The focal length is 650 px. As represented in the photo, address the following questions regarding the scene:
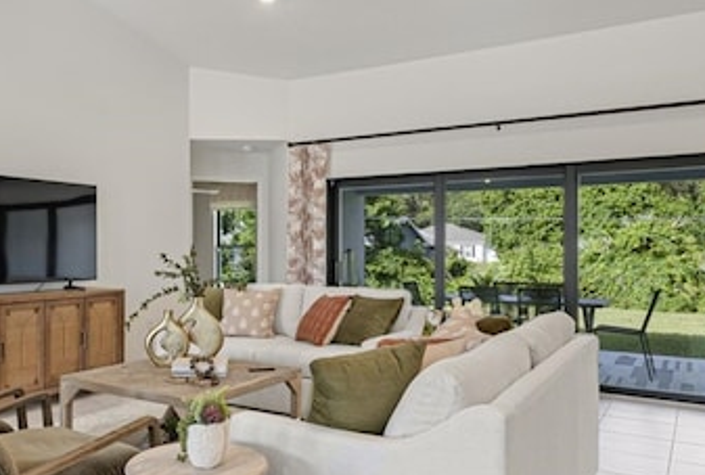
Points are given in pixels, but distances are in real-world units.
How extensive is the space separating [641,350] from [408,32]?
11.1 ft

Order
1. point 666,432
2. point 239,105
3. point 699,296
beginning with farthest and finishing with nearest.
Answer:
point 239,105 > point 699,296 > point 666,432

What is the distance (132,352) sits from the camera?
237 inches

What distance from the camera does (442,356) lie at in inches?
104

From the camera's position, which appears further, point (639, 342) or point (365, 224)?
point (365, 224)

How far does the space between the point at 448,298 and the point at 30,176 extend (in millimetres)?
4033

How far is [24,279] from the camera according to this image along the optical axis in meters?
4.82

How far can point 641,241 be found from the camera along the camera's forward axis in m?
5.78

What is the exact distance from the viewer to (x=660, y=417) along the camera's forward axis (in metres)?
5.15

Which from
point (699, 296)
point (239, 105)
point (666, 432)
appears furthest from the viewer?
point (239, 105)

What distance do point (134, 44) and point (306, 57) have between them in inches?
65.6

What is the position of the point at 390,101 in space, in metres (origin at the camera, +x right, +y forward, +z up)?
(0.34, 6.72, 1.36)

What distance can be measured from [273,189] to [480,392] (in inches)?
218

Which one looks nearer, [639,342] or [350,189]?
[639,342]

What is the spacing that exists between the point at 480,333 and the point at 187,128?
4.38 m

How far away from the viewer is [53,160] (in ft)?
17.3

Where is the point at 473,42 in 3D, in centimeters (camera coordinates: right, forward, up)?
(105, 615, 174)

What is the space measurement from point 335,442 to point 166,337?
1900mm

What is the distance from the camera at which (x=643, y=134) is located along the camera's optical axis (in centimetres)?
572

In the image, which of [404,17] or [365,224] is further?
[365,224]

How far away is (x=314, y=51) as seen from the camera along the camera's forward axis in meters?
6.37

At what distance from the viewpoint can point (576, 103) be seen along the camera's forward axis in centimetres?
593

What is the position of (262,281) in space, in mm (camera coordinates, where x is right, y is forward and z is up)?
(-1062, 7453, -510)
